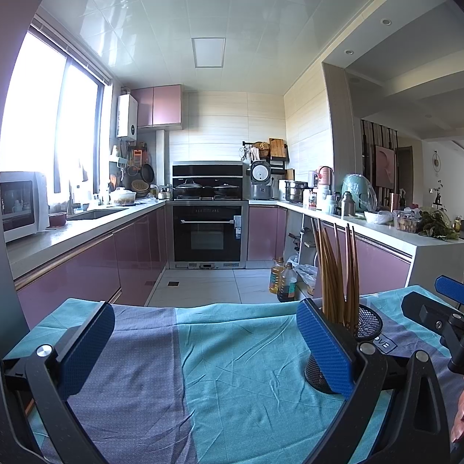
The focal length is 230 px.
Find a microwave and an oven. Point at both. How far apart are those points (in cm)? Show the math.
Microwave: at (23, 190), depth ≈ 61.5 cm
Oven: at (209, 231), depth ≈ 248.2 cm
Gap in the image plane ≈ 72.1 cm
Depth gap = 248.2 − 61.5 = 186.7 cm
Total distance = √(gap in the image plane² + depth gap²) = √(72.1² + 186.7²) = 200.1 cm
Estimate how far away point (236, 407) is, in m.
0.207
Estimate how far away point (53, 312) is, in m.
0.372
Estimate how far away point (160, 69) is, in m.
1.886
